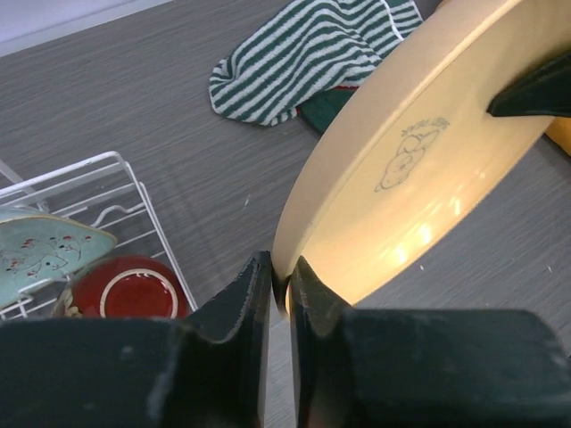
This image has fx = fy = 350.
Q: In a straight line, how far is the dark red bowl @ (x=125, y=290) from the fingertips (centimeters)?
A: 17.9cm
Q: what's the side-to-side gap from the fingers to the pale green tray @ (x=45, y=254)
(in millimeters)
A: left 205mm
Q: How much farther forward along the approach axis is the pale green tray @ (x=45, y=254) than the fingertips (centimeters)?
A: 8.6cm
